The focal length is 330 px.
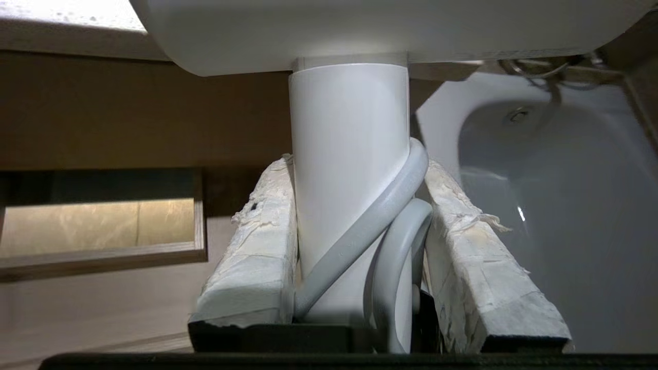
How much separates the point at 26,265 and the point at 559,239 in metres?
1.328

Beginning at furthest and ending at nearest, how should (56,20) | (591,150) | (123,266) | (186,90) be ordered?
(591,150)
(123,266)
(186,90)
(56,20)

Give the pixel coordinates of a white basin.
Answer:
(539, 205)

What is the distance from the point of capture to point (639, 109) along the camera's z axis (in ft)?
3.178

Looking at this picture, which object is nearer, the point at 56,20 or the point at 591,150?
the point at 56,20

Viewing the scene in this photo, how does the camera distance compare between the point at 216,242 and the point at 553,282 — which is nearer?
the point at 216,242

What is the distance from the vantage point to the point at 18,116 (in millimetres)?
404

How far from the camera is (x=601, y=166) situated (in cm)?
92.8

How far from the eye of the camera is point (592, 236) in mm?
951

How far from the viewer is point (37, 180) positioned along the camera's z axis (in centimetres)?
76.6

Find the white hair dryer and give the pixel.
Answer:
[349,133]

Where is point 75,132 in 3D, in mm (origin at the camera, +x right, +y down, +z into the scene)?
(-359, -75, 458)

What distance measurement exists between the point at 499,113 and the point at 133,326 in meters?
1.003

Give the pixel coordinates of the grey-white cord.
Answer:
(380, 216)

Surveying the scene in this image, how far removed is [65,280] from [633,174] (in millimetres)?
1412

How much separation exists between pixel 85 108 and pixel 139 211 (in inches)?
18.51

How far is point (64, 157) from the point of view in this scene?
0.526m

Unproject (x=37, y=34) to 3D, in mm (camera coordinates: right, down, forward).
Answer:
(-256, -132, 284)

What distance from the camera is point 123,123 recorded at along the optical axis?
17.91 inches

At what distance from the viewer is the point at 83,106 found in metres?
0.402
